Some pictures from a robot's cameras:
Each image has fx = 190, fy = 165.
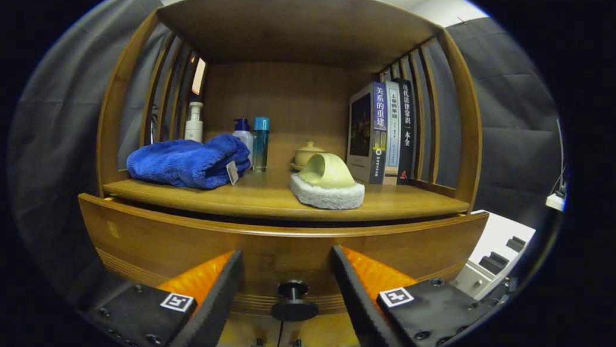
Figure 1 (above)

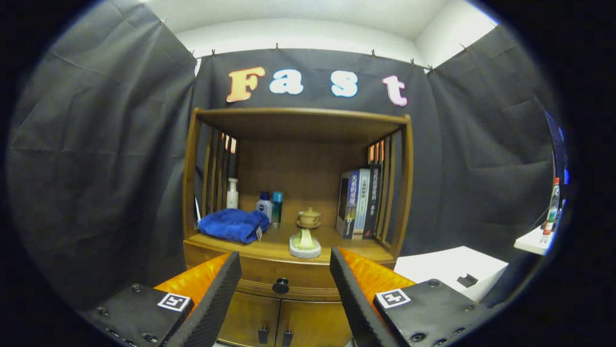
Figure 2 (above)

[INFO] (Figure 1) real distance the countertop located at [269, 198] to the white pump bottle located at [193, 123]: 34.7 cm
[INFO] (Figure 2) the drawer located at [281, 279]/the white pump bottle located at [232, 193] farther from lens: the white pump bottle
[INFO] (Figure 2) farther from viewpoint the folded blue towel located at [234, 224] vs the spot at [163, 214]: the spot at [163, 214]
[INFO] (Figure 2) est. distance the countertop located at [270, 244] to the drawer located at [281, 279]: 13.5 cm
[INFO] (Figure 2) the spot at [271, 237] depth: 58.3 cm
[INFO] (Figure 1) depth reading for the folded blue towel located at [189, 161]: 21.0 cm
